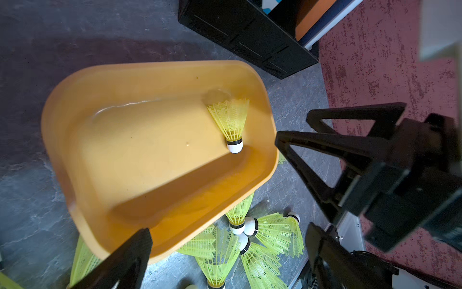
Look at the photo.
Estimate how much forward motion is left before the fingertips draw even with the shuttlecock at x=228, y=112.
I'd say 6.3 in.
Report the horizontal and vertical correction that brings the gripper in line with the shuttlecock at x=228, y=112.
Needs 0.0 in left and 0.8 in up to point at the shuttlecock at x=228, y=112.
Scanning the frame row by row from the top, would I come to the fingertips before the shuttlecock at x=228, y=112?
No.
